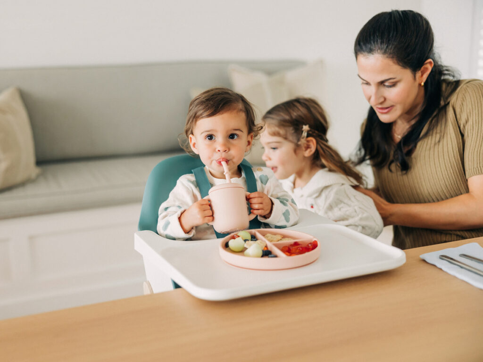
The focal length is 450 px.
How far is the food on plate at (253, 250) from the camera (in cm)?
72.7
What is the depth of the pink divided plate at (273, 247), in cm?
71.8
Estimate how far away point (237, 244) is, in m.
0.764
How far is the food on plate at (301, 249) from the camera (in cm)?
76.4
